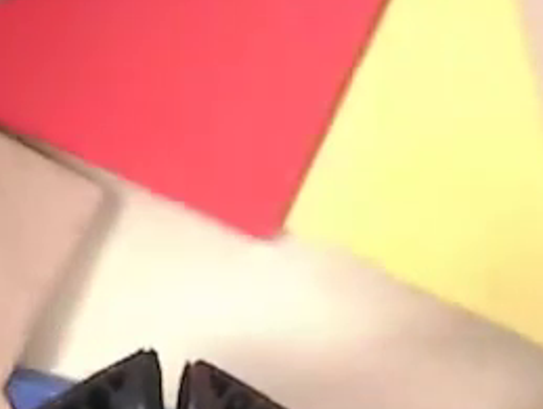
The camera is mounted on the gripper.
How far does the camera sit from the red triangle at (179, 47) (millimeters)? 148 mm.
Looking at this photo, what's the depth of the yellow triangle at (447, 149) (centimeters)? 16.1 cm, roughly.
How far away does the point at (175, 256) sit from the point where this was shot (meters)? The depth is 0.159 m.
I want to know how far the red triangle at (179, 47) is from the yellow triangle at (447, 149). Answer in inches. They're about 1.9 in apart.
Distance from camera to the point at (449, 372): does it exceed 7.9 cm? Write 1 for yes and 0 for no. 1
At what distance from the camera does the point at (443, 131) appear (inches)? Depth: 6.3 in.
